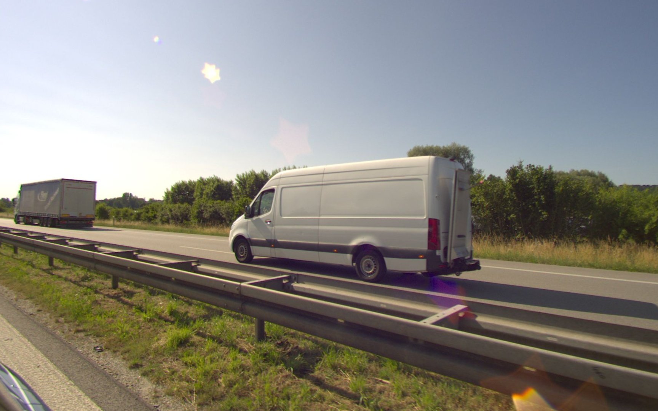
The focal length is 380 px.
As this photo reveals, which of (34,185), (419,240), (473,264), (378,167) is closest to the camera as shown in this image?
(473,264)

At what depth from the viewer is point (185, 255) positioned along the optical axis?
12814mm

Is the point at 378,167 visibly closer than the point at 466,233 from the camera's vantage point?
No

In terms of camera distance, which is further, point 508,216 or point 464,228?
point 464,228

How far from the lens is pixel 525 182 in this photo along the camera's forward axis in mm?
6228

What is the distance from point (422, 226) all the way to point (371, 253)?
50.4 inches

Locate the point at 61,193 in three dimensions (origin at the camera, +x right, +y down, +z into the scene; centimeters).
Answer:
(-2154, -92, 3005)

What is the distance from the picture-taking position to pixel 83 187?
1158 inches

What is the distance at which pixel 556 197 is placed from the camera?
5932mm

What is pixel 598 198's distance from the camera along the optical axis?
571 centimetres

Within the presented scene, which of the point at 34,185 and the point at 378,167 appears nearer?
the point at 378,167

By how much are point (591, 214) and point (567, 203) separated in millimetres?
528

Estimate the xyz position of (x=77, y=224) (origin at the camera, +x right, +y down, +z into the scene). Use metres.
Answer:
(-19.57, 1.43, 29.11)

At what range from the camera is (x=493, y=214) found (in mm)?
6447

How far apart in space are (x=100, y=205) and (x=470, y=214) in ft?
104

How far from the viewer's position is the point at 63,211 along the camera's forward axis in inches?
1157

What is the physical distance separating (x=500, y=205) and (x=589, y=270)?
5.00ft

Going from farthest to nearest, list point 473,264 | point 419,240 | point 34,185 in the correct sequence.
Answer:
point 34,185, point 419,240, point 473,264

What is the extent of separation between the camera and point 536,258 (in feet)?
19.6

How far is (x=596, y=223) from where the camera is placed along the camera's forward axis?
5.78m

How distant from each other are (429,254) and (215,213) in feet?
130

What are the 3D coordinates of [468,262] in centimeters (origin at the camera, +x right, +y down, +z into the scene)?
(245, 97, 674)

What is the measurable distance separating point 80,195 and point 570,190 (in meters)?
32.9
